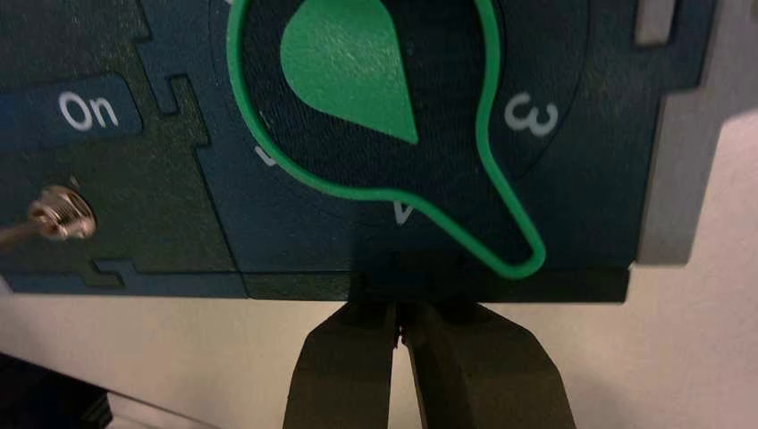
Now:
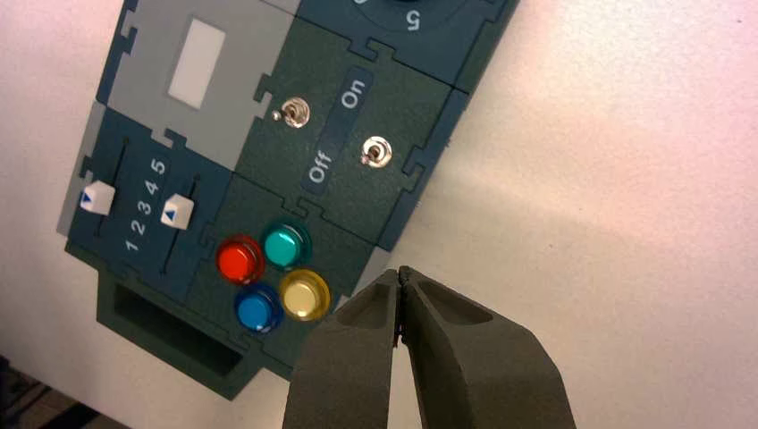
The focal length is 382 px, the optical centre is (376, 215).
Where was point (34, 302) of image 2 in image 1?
out of view
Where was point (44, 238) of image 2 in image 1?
out of view
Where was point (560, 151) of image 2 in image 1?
out of view
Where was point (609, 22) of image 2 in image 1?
out of view
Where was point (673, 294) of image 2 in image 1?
out of view
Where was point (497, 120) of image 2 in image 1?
out of view
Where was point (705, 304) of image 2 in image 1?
out of view
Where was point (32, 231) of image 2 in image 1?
out of view
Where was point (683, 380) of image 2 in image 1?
out of view
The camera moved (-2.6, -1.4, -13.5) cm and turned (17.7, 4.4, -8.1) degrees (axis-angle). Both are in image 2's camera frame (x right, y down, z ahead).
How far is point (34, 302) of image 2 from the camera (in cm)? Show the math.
In image 1: out of view, so can't triangulate
Depth by eye ≈ 38.8 cm
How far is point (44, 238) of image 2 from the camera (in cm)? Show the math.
In image 1: out of view, so can't triangulate
Depth by eye ≈ 37.8 cm
